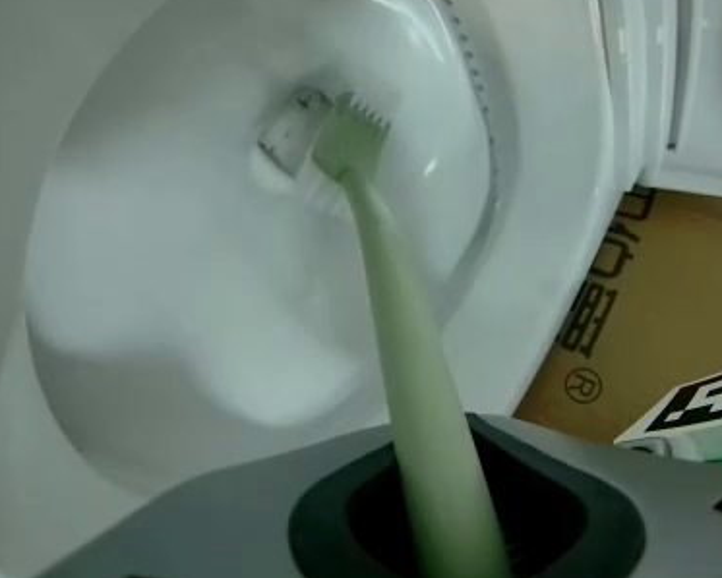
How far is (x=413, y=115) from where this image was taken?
25.7 cm

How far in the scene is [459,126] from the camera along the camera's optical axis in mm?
255

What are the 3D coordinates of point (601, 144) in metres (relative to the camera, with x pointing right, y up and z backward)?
(0.181, 0.117, -0.160)

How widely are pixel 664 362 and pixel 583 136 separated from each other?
0.225 m

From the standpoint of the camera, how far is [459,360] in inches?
8.86

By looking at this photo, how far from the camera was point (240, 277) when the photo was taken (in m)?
0.278

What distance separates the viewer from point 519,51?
0.153 m

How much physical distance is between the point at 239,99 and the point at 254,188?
0.089 metres

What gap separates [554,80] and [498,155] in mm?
105

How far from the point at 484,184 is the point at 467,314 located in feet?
0.484

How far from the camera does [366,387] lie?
26.1 centimetres

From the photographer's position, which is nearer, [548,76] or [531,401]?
[548,76]

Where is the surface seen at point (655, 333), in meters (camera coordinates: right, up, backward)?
(0.273, -0.051, -0.186)

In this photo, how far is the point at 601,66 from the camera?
4.70 inches

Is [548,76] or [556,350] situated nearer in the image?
[548,76]

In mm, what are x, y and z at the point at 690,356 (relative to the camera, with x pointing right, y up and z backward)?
(292, -73, -156)

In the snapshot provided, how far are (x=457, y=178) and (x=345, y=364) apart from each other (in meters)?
0.218

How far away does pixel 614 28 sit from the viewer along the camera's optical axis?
94mm

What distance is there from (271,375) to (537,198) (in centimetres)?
28.7

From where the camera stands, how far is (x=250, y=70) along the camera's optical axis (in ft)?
0.704
